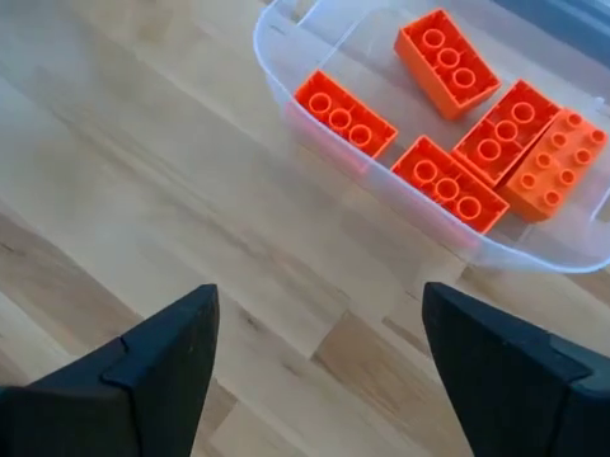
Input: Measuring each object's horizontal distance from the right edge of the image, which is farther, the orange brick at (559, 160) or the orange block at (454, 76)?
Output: the orange block
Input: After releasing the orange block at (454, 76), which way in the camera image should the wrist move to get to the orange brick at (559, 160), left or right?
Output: right
